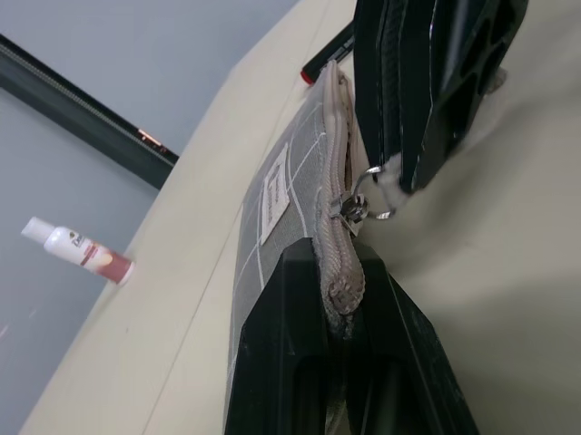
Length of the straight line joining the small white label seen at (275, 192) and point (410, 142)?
3.3 inches
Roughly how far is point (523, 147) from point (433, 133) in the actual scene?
2.8 inches
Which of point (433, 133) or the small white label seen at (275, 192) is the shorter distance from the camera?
Point (433, 133)
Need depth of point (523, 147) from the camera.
5.0 inches
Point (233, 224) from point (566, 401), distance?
10.1 inches
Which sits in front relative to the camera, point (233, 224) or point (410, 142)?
Point (410, 142)
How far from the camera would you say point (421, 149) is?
3.0 inches
